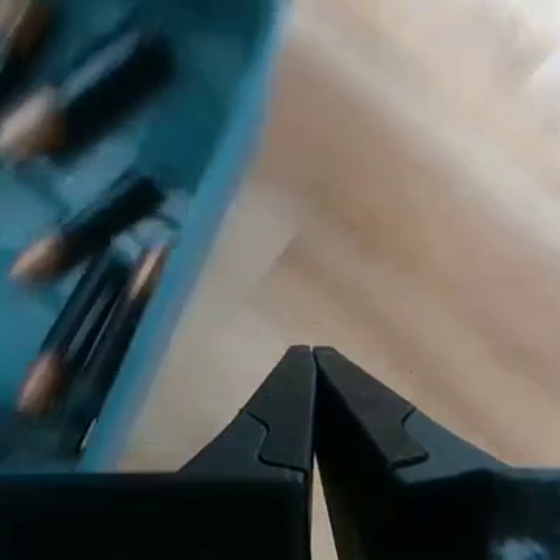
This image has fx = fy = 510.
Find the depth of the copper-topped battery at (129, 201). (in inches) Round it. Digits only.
6
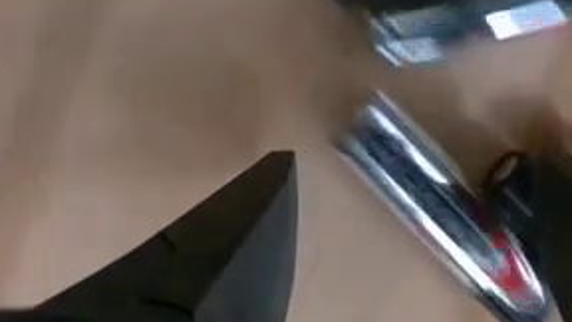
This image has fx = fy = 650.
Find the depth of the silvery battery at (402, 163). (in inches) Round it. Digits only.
4
